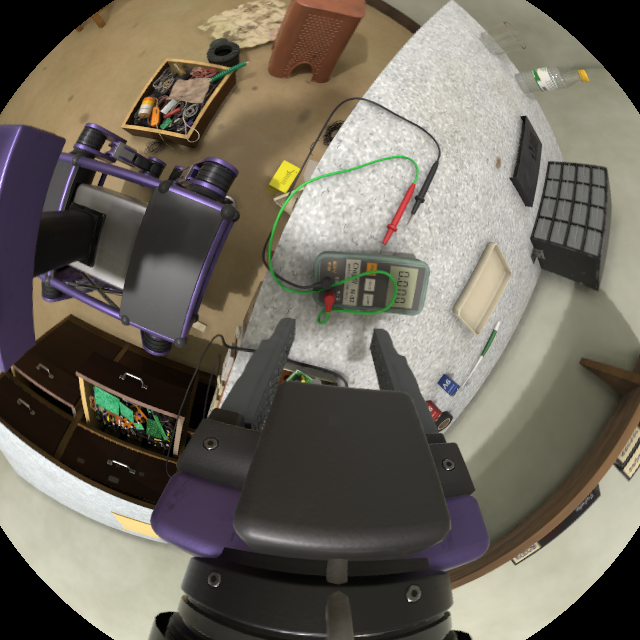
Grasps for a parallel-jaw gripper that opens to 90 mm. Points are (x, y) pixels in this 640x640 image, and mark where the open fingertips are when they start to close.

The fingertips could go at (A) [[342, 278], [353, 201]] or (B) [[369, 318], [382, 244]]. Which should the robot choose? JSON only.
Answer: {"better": "B", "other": "finger_hits_object"}

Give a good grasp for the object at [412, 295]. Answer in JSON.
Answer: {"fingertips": [[365, 318], [373, 243]]}

